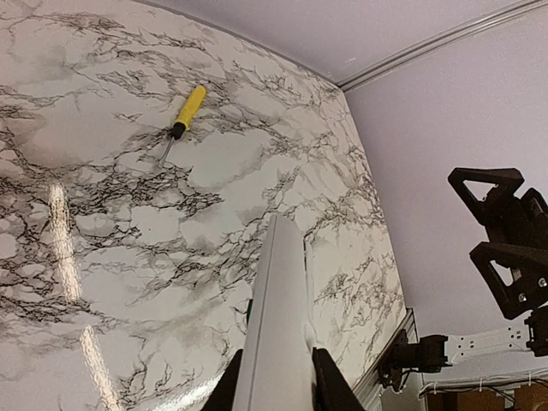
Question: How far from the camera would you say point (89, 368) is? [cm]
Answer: 18.9 cm

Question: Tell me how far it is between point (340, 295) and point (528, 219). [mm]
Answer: 361 mm

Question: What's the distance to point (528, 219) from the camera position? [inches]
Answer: 7.8 in

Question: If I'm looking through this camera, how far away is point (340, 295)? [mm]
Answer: 506 mm

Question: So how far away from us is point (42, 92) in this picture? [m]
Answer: 0.207 m

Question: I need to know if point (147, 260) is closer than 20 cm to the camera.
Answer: No

